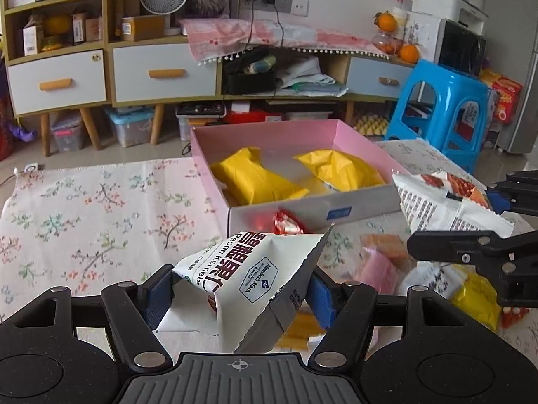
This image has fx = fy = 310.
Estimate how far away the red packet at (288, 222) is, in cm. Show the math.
True size ~ 2.5 cm
Opposite edges: (273, 222), (299, 222)
Size in pixels = 299 - 273 = 26 px
Depth = focal length * true size / size in pixels = 310 * 2.5 / 26 = 29.8 cm
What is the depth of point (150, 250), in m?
0.293
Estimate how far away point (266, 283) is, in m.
0.116
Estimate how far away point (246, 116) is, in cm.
116.6
